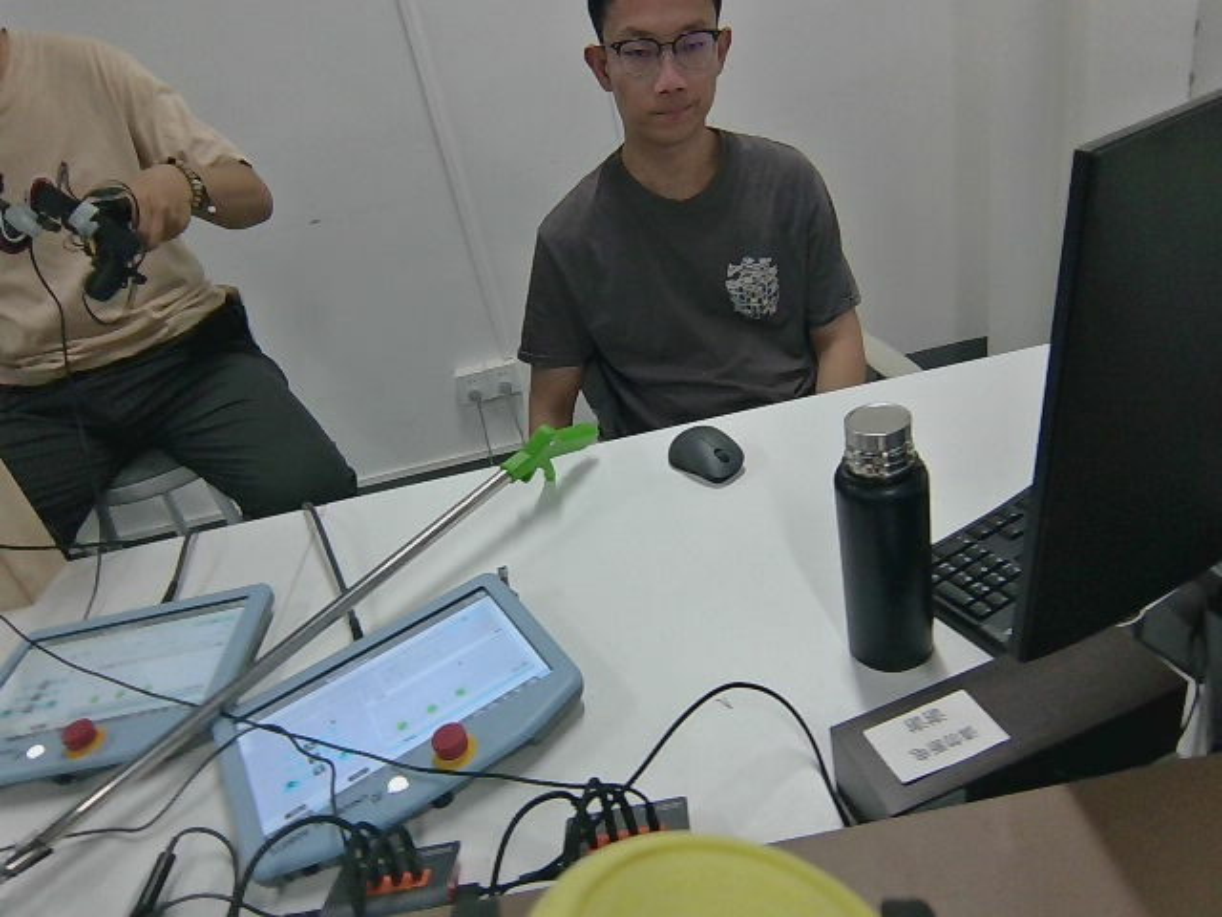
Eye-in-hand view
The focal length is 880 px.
Check whether the width of the black bottle at (881, 476) is under 2 inches.
No.
